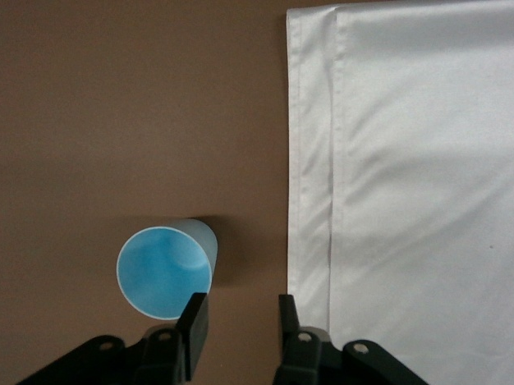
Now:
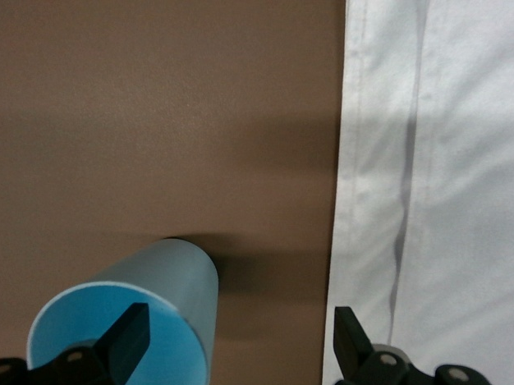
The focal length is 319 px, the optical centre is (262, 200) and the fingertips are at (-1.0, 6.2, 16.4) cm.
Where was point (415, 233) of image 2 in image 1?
[338, 211]
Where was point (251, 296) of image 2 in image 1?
[239, 256]
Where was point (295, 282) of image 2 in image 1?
[267, 246]
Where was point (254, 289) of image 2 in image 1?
[241, 251]
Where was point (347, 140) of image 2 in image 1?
[293, 155]
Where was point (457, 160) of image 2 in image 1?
[360, 165]
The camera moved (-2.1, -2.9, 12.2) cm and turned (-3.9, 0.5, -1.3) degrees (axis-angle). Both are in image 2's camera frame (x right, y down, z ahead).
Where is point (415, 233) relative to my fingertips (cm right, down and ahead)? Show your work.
Match in image 1: (338, 211)
Lens distortion: small
Corrected for the turn = (338, 211) rotated by (3.9, -0.5, 1.3) degrees = (335, 191)
Shift in x = 335 - 415 = -80 px
Pixels from centre = 335 - 262 = 73 px
Depth = (focal length * move right - pixels from centre * move ahead) / shift = (319 * (-2.1) - 73 * 12.2) / (-80) = (-669.9 - 890.6) / (-80) = -1560.5 / (-80) = 19.5 cm
Right of the camera = (x - centre x) * depth / focal length = (415 - 262) * 19.5 / 319 = 9.4 cm
Down from the camera = (y - centre y) * depth / focal length = (233 - 200) * 19.5 / 319 = 2.0 cm
From the fingertips = (right, down, depth) - fingertips = (9.4, 2.0, 19.5) - (-1.0, 6.2, 16.4) = (10.4, -4.2, 3.1) cm
If I closed now, would that point be between the fingertips? no
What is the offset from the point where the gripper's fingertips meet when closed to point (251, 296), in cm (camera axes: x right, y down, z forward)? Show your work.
Match in image 1: (239, 256)
Lens distortion: small
Corrected for the turn = (239, 256) rotated by (3.9, -0.5, 1.3) degrees = (235, 233)
Shift in y = 233 - 296 = -63 px
Pixels from centre = 233 - 200 = 33 px
Depth = (focal length * move down - pixels from centre * move ahead) / shift = (319 * (-2.9) - 33 * 12.2) / (-63) = (-925.1 - 402.6) / (-63) = -1327.7 / (-63) = 21.1 cm
Right of the camera = (x - centre x) * depth / focal length = (251 - 262) * 21.1 / 319 = -0.7 cm
Down from the camera = (y - centre y) * depth / focal length = (296 - 200) * 21.1 / 319 = 6.3 cm
From the fingertips = (right, down, depth) - fingertips = (-0.7, 6.3, 21.1) - (-1.0, 6.2, 16.4) = (0.3, 0.1, 4.7) cm
If I closed now, would that point be between the fingertips? no
